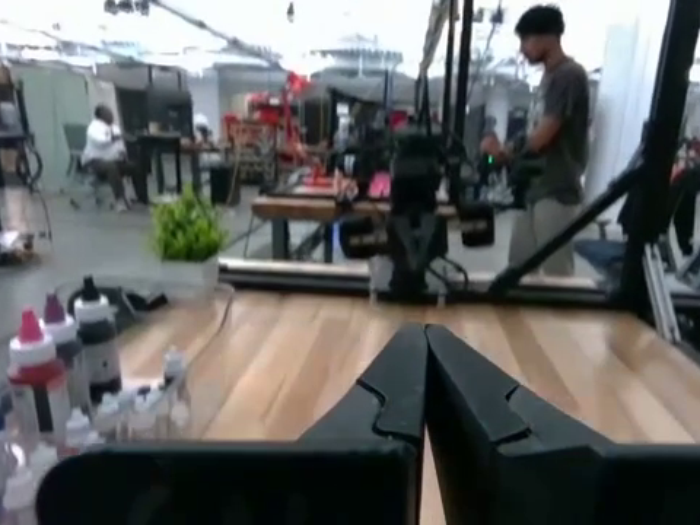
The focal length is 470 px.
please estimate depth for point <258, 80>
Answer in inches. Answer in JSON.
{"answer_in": 140.7}
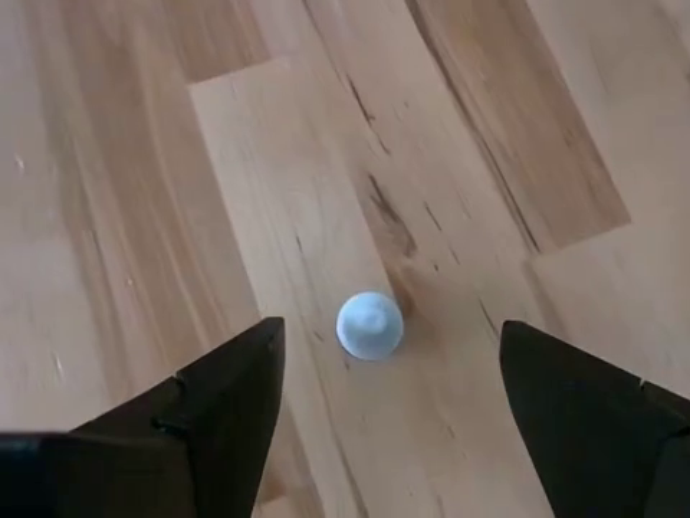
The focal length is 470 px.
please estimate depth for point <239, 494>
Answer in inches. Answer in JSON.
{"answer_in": 3.1}
